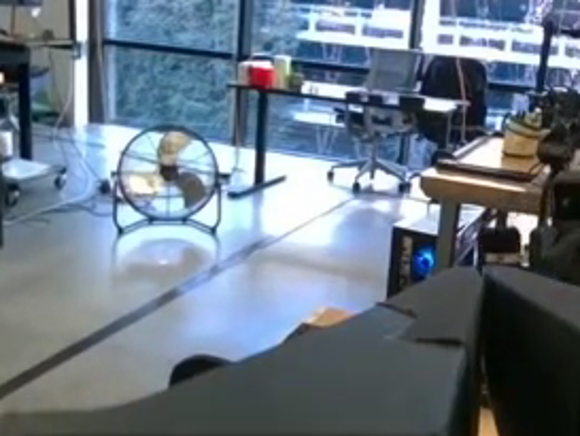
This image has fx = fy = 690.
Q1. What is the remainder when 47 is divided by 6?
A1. The remainder when 47 is divided by 6 is 5.

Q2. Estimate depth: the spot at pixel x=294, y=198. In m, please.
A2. About 4.81 metres.

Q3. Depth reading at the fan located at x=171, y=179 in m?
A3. About 4.34 metres.

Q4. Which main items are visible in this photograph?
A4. The photograph shows a floor fan, desks, office chairs, large windows and a computer case with a blue light.

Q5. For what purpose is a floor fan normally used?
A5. Circulating air to cool a room.

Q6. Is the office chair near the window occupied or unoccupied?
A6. The office chair near the window is unoccupied.

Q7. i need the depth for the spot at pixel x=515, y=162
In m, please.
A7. About 2.26 metres.

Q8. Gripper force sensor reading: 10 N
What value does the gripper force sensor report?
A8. The gripper force sensor reports 10 N.

